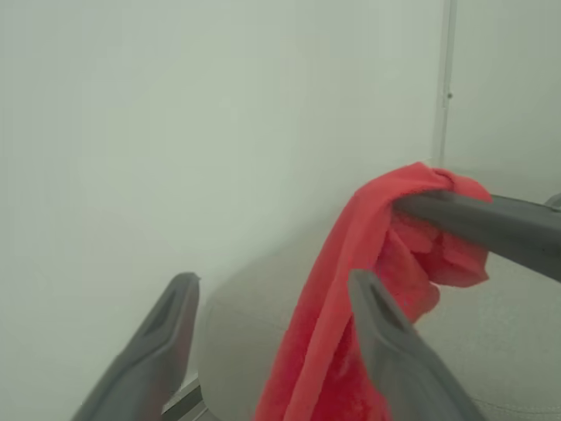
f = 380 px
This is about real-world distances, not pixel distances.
How long would a straight line from the point at (94,136) to the point at (229,290) be? -> Roughly 13in
For my depth test, please say which of the point at (219,65) and the point at (343,40) is the farther object. -> The point at (343,40)
Depth estimate for the point at (229,290), please. -> Roughly 25in
the depth at the point at (55,309)? -> Roughly 22in
What distance is the point at (121,77) from the camera at? -> Roughly 23in
The point at (55,309) from the point at (219,65), distance? -> Roughly 20in
Measure the straight-line distance from the point at (347,142) to the point at (343,40). -> Roughly 11in
